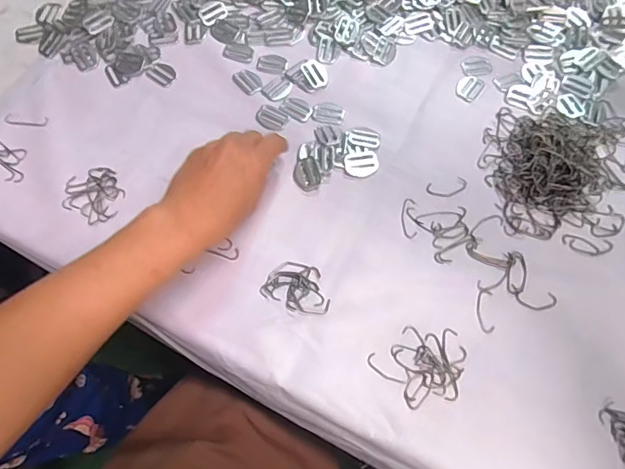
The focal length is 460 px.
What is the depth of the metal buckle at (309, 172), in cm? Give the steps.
Edge pixels: (308, 156), (308, 191)
True size ≈ 3.4 cm
Size in the image = 191 - 156 = 35 px
Depth = focal length * true size / size in the image = 460 * 3.4 / 35 = 44.7 cm
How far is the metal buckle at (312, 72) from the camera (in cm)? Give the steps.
Edge pixels: (308, 60), (323, 87)
True size ≈ 3.4 cm
Size in the image = sqrt((323 - 308)^2 + (87 - 60)^2) = 31 px
Depth = focal length * true size / size in the image = 460 * 3.4 / 31 = 50.5 cm
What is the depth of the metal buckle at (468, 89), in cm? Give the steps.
Edge pixels: (476, 76), (461, 99)
True size ≈ 2.9 cm
Size in the image = sqrt((476 - 461)^2 + (99 - 76)^2) = 27 px
Depth = focal length * true size / size in the image = 460 * 2.9 / 27 = 49.4 cm
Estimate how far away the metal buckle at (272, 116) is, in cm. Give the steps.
Edge pixels: (258, 110), (284, 128)
True size ≈ 3.2 cm
Size in the image = sqrt((284 - 258)^2 + (128 - 110)^2) = 32 px
Depth = focal length * true size / size in the image = 460 * 3.2 / 32 = 46.0 cm
